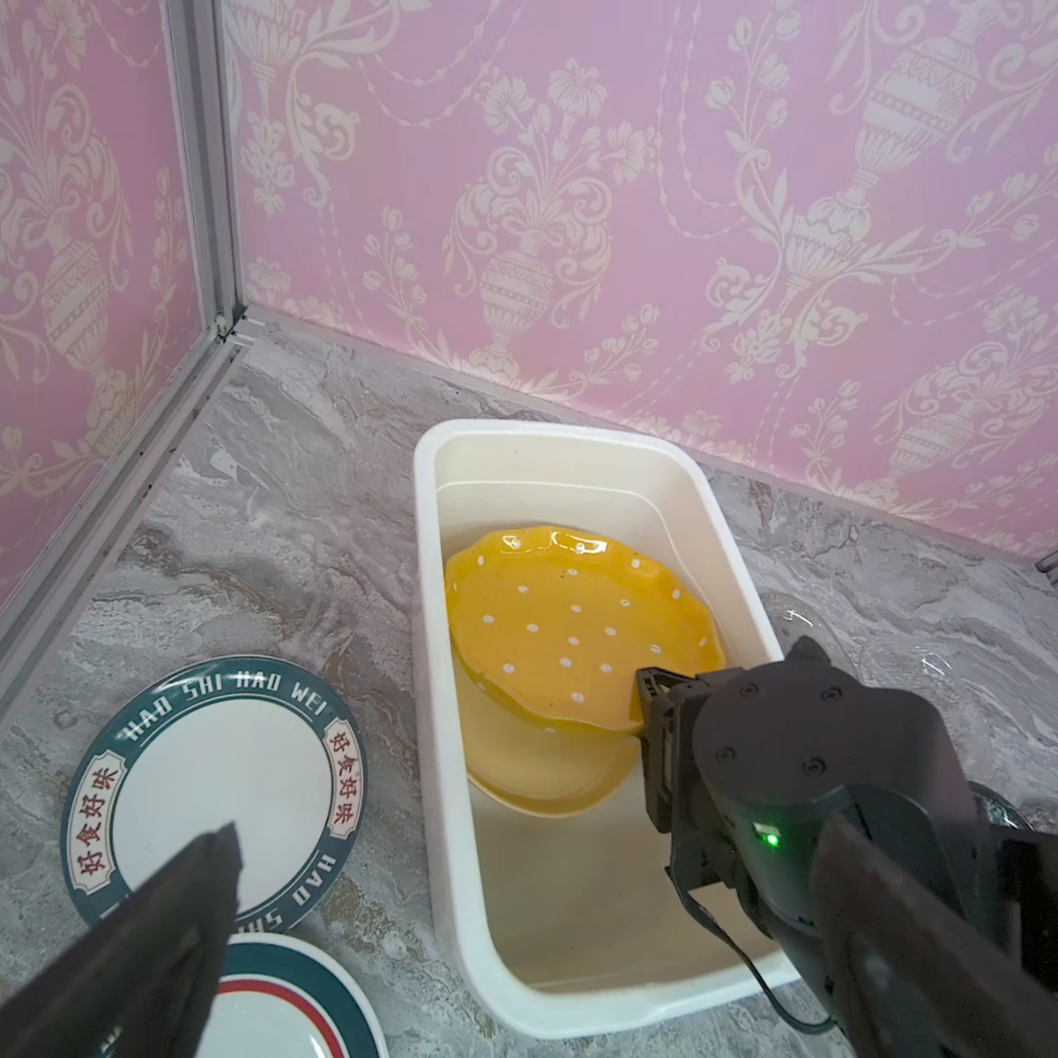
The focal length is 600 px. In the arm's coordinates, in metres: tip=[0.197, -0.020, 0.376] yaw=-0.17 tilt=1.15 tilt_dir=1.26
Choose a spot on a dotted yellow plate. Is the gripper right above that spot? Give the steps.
Dotted yellow plate: pixel (566, 622)
Going straight down, the gripper lands at: (343, 981)
Offset right in the image ≈ 0.114 m
Offset up in the image ≈ 0.188 m
Image right, in the arm's axes = (cos(yaw), sin(yaw)) = (cos(-0.17), sin(-0.17)) = (0.986, -0.169)
Image up, in the arm's axes = (-sin(yaw), cos(yaw)) = (0.169, 0.986)
Move = offset right × image right + offset up × image up = 0.114 × (0.986, -0.169) + 0.188 × (0.169, 0.986) = (0.144, 0.166) m
Target = tip + move = (0.197, -0.020) + (0.144, 0.166) = (0.341, 0.146) m
Distance to move = √(0.144² + 0.166²) = 0.220 m
Lined up (within 0.02 m)? 0.220 ≥ 0.02, so no
